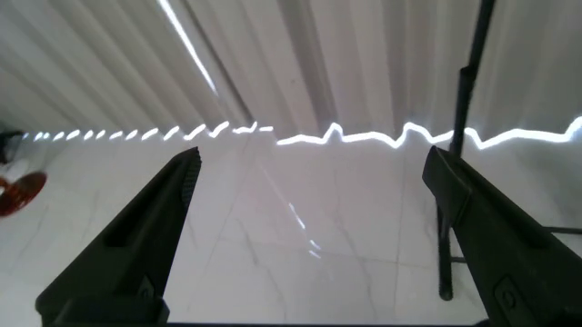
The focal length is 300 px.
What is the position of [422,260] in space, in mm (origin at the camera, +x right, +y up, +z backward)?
(473, -337, -1038)

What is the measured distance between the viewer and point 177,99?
1.688 meters

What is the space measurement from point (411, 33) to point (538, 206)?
0.765m

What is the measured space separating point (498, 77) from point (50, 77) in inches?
92.07

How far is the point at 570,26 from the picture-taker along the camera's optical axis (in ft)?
2.955

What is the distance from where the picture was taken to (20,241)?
170.7cm

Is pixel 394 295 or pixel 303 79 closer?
pixel 394 295

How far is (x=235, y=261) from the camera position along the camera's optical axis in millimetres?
1236

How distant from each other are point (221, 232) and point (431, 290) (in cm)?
86.7

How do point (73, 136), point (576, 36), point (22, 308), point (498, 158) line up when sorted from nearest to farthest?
point (576, 36) → point (498, 158) → point (22, 308) → point (73, 136)

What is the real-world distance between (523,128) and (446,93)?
0.341m

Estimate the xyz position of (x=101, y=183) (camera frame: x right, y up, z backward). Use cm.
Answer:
(-115.1, -11.7, -181.2)

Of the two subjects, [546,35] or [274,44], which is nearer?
[546,35]

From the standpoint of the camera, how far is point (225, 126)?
5.791 ft

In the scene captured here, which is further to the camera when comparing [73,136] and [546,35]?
[73,136]

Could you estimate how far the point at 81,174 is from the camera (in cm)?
192.7

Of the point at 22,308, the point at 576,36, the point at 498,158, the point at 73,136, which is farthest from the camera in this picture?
the point at 73,136

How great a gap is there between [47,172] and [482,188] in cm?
260.1

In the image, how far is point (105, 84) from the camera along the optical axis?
68.66 inches

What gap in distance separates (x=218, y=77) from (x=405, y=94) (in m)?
0.876

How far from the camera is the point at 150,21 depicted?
132.8 centimetres

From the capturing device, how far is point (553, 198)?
103.1 centimetres

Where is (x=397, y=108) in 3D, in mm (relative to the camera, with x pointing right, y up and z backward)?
(481, 248, -1295)
